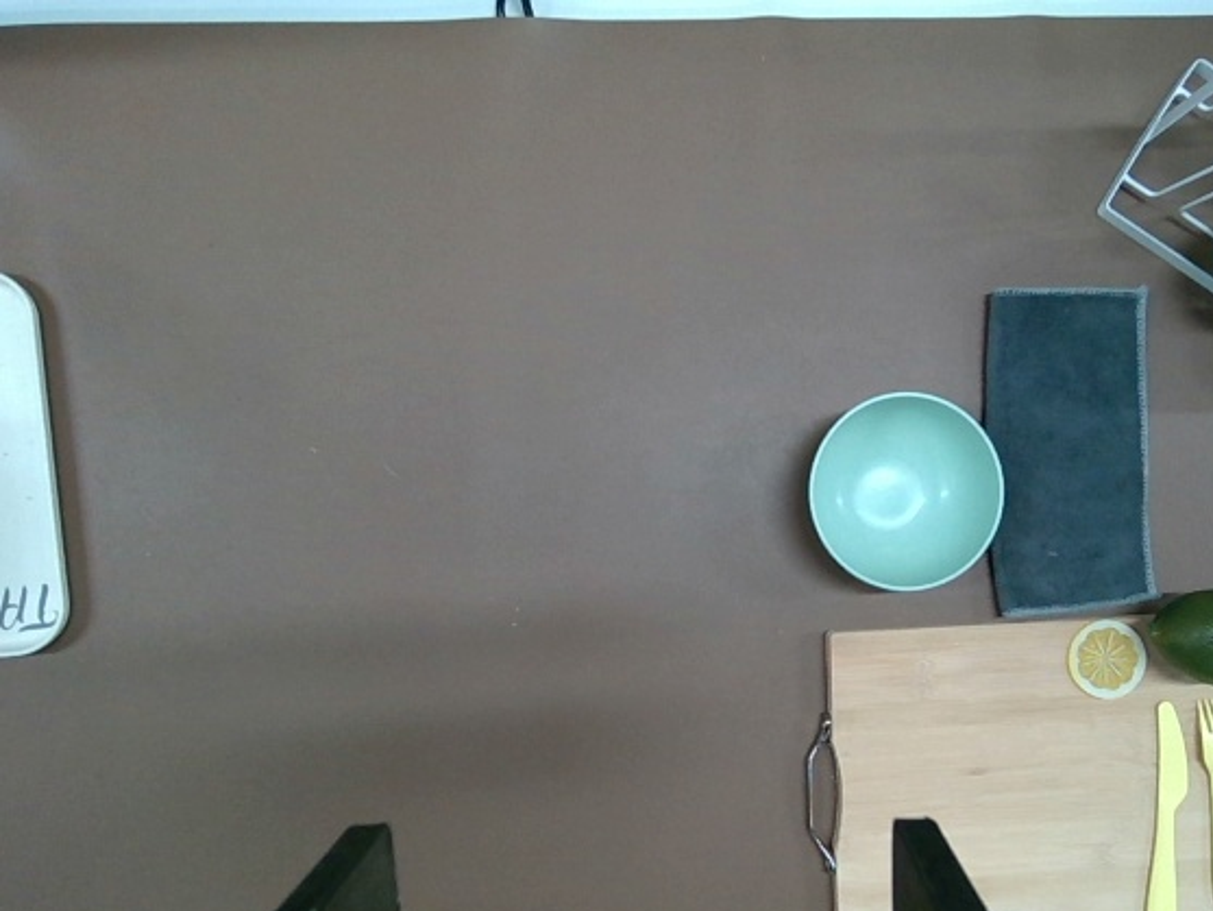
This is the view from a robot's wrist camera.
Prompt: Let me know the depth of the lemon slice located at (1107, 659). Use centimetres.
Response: approximately 61.4 cm

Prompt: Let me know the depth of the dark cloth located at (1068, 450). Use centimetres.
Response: approximately 62.1 cm

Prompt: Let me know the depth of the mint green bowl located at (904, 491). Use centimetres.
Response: approximately 60.7 cm

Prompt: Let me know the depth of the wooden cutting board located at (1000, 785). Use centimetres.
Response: approximately 61.3 cm

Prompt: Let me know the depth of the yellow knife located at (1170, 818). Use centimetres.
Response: approximately 61.9 cm

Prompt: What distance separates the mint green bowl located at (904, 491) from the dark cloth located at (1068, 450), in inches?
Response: approximately 5.1 in

